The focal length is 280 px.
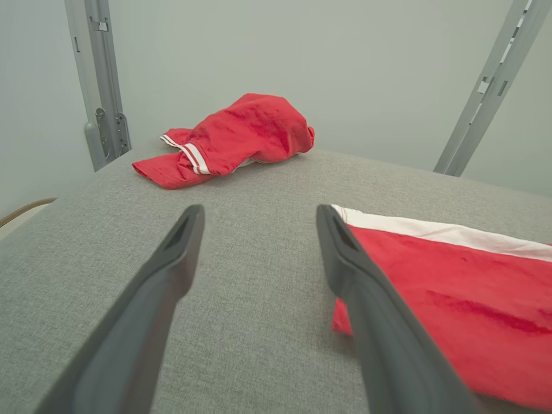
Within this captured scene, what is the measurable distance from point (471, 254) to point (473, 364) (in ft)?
0.409

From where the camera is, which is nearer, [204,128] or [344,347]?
[344,347]

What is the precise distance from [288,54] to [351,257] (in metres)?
0.728

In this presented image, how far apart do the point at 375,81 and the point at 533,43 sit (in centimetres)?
33.4

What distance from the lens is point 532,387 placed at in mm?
182

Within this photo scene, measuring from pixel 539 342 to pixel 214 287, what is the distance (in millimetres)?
247

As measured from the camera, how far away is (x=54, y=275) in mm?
222

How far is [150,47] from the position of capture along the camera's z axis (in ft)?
2.357

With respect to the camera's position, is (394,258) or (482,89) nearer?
(394,258)

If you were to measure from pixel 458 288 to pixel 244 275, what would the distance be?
0.592ft

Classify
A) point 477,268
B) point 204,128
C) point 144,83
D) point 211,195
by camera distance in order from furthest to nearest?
point 144,83 > point 204,128 > point 211,195 > point 477,268

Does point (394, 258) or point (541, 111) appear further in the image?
point (541, 111)

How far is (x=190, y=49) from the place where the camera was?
710 millimetres

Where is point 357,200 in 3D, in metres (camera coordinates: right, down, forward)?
(0.101, -0.008, 0.361)

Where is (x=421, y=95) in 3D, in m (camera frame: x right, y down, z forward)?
(0.356, -0.275, 0.707)

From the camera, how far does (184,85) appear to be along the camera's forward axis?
2.510 feet

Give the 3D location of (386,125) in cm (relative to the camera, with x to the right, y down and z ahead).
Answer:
(28.8, -21.5, 75.7)

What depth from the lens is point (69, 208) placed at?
0.294 m

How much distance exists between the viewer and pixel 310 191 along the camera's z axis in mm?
366

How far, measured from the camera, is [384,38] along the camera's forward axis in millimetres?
651

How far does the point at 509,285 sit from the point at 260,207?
24.2 cm

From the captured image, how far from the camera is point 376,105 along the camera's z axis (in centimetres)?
73.3

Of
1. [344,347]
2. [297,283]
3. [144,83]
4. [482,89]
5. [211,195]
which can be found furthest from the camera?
[144,83]
